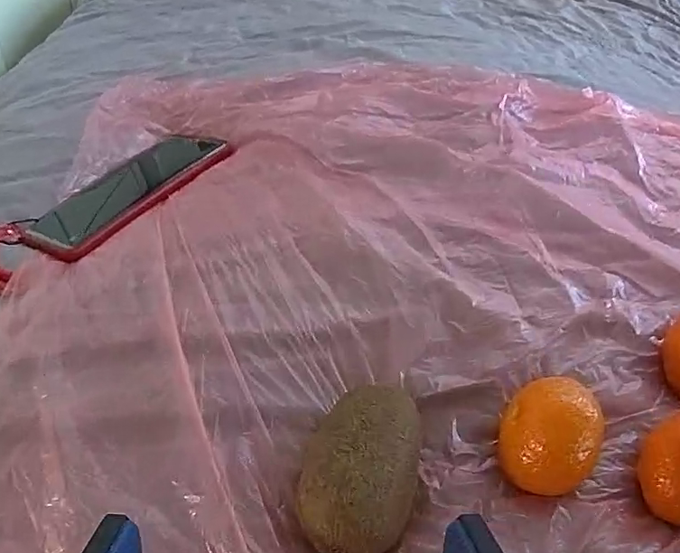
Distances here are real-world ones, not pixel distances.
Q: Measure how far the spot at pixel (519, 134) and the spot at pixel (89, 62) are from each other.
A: 0.53 metres
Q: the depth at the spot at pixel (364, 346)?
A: 0.24 metres
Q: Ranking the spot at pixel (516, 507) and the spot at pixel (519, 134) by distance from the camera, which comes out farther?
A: the spot at pixel (519, 134)
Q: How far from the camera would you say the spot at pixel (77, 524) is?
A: 0.17 metres
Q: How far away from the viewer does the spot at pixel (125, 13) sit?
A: 0.83 metres
